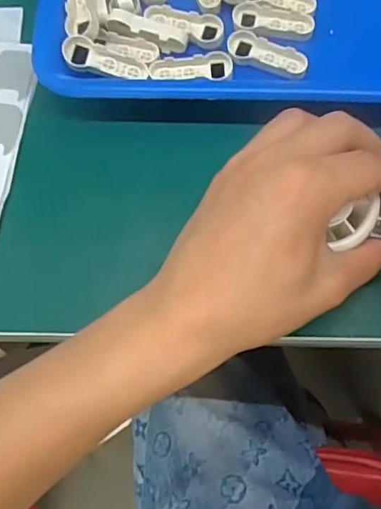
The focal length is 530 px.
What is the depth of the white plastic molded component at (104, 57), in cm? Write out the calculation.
Endpoints: (62, 42), (145, 79)
True size ≈ 5.5 cm
Apparent size = sqrt((145 - 62)^2 + (79 - 42)^2) = 91 px
Distance from the camera = focal length * true size / apparent size = 530 * 5.5 / 91 = 32.0 cm
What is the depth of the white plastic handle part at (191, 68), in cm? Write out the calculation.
Endpoints: (149, 66), (233, 66)
True size ≈ 5.2 cm
Apparent size = 233 - 149 = 84 px
Distance from the camera = focal length * true size / apparent size = 530 * 5.2 / 84 = 32.8 cm
